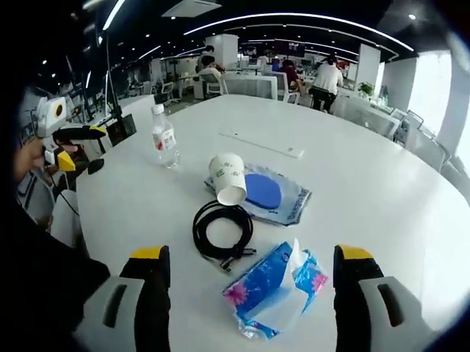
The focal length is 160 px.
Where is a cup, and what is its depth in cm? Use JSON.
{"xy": [225, 166], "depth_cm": 28.9}
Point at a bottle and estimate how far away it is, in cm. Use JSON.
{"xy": [164, 131], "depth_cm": 33.8}
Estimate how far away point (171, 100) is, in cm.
378.3
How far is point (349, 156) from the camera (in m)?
0.47
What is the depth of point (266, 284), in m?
0.18
